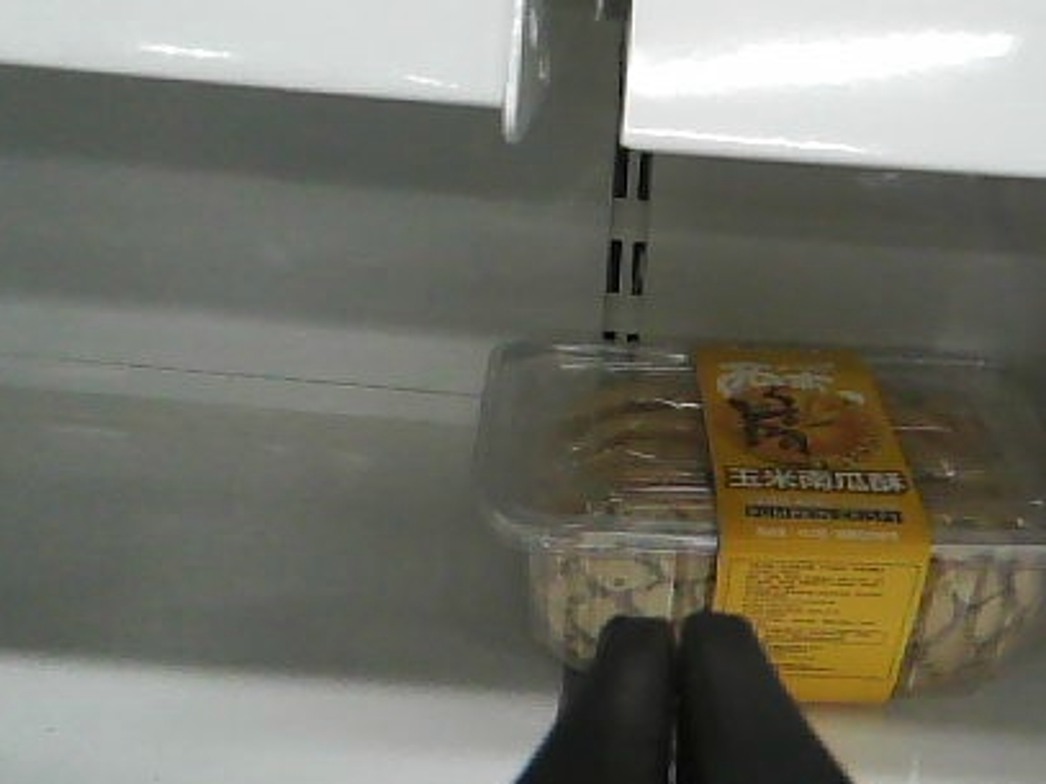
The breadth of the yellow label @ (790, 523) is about 0.074m.
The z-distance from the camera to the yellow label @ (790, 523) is 0.438m.
